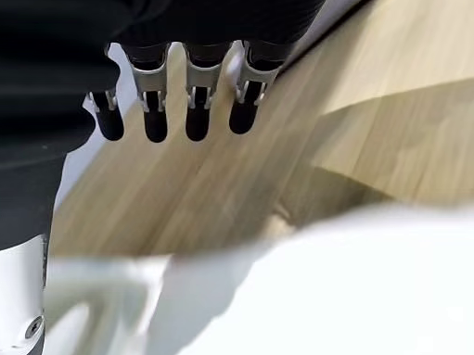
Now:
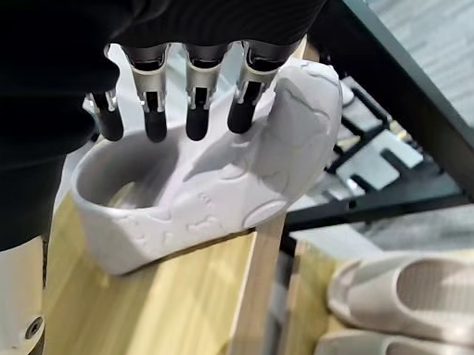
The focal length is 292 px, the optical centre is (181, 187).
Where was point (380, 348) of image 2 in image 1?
out of view
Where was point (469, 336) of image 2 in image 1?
out of view
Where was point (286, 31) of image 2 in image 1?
on the gripper
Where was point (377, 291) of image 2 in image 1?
out of view
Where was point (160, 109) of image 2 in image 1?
on the gripper
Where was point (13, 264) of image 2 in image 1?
on the gripper
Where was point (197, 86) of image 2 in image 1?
on the gripper
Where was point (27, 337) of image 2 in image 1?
on the gripper
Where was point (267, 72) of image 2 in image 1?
on the gripper
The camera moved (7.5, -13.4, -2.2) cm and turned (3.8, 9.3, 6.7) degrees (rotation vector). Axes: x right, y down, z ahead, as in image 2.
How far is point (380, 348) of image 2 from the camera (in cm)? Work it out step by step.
Same point in image 1: out of view, so can't triangulate
Depth ≈ 27.5 cm
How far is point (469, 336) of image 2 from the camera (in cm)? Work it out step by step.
Same point in image 1: out of view, so can't triangulate
Depth ≈ 25.6 cm
